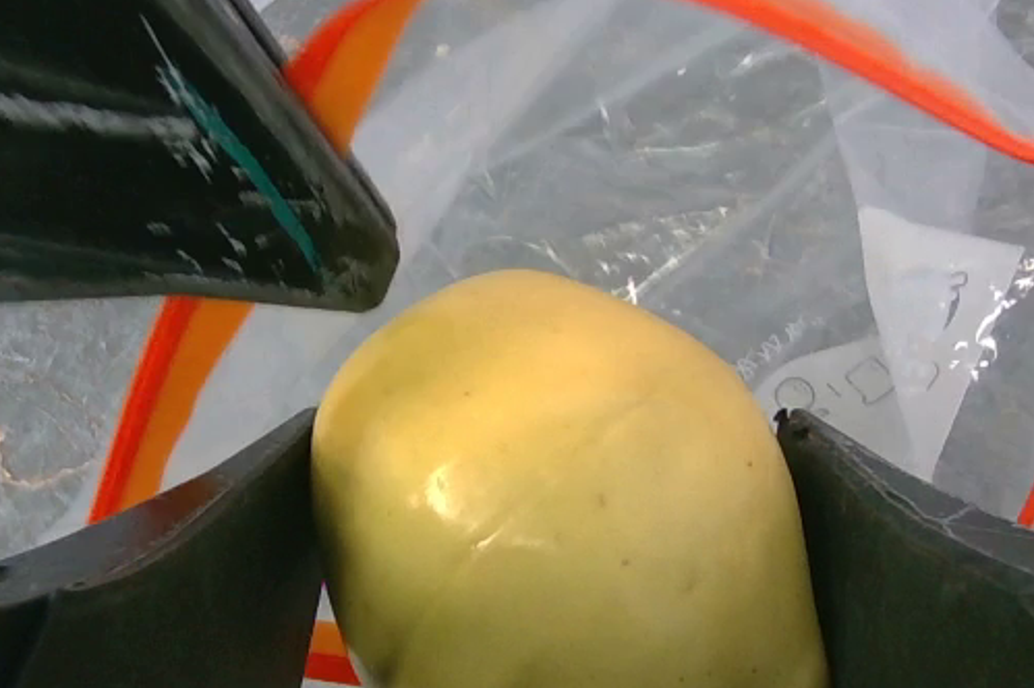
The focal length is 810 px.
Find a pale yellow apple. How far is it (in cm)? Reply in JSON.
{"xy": [558, 517], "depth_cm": 9.9}
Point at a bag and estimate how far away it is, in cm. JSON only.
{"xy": [724, 96], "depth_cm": 38.8}
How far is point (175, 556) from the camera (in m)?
0.085
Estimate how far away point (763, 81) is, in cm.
38.6
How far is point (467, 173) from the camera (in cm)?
40.7
